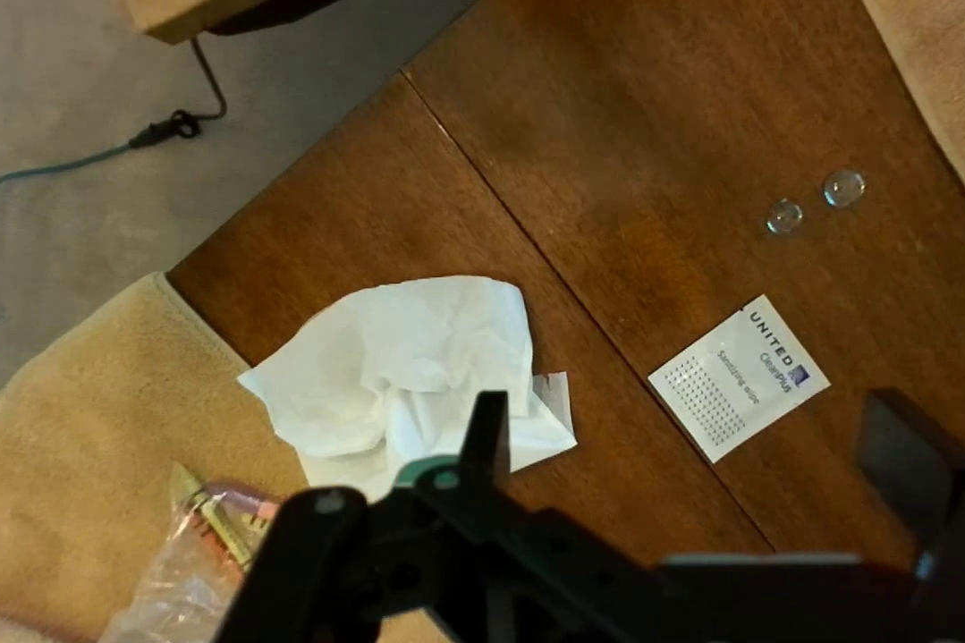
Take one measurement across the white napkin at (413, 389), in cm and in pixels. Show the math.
True size ≈ 15.1 cm
Edges: (283, 439), (531, 344)
Apparent size = √((531 − 283)² + (439 − 344)²) = 266 px
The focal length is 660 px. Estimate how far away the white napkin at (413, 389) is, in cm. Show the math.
Depth = focal length × true size / apparent size = 660 × 15.1 / 266 = 37.5 cm
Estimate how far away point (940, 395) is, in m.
0.36
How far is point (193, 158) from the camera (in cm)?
117.1
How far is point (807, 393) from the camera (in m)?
0.36
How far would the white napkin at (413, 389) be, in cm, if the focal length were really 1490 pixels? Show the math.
Depth = focal length × true size / apparent size = 1490 × 15.1 / 266 = 84.6 cm
